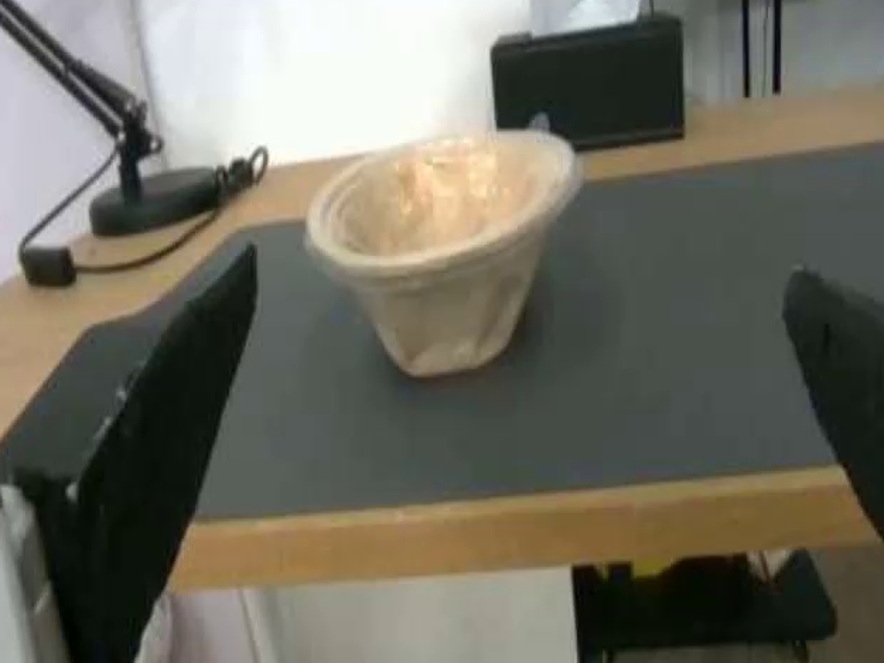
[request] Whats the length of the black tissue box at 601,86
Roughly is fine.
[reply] Around 8 inches
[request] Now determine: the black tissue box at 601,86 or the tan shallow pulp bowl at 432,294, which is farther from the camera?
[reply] The black tissue box
